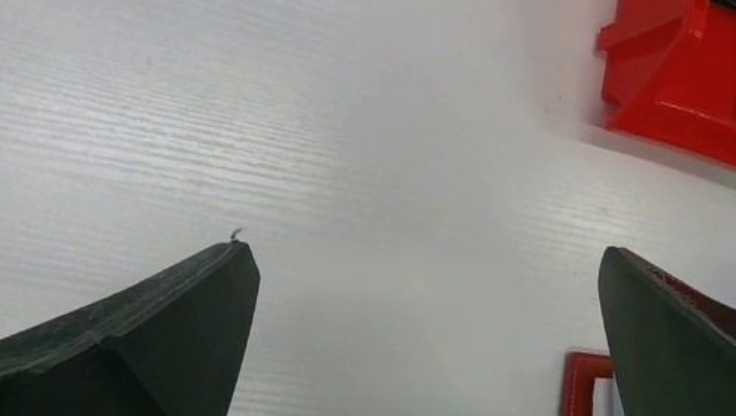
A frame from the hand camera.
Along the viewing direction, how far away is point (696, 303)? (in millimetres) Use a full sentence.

Point (696, 303) is at a depth of 98 millimetres.

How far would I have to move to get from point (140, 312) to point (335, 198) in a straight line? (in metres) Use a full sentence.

The vector from point (140, 312) to point (335, 198) has a length of 0.204 metres.

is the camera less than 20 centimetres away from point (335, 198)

no

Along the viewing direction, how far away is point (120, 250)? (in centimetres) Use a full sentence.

The depth of point (120, 250) is 28.0 centimetres.

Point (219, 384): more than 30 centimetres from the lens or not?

no

